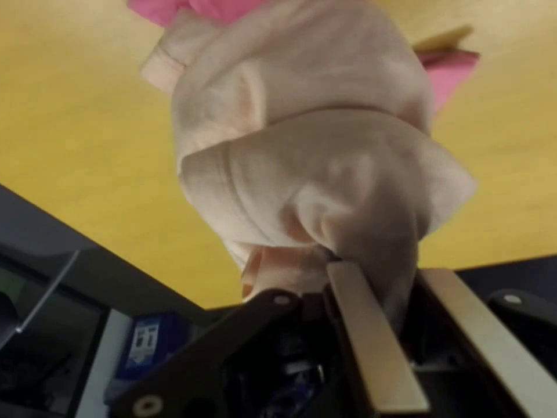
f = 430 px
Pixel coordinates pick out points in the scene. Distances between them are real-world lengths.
How far is it from the spot at pixel x=511, y=44 over to the spot at pixel x=2, y=129? It's about 22.8 inches.
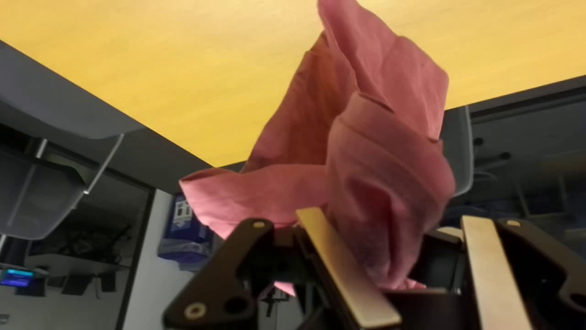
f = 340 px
How far is it from the spot at pixel x=166, y=238 over to the spot at pixel x=457, y=124? It's about 151.6 inches.
